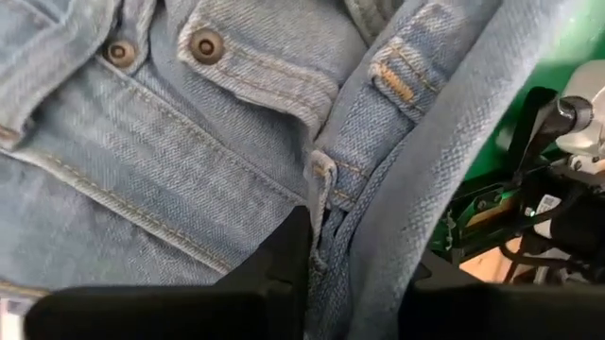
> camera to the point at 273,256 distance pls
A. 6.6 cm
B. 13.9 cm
A.
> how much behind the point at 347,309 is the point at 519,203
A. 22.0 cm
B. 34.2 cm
A.
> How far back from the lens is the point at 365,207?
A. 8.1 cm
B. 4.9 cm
A.
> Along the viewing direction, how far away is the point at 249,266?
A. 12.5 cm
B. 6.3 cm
B.
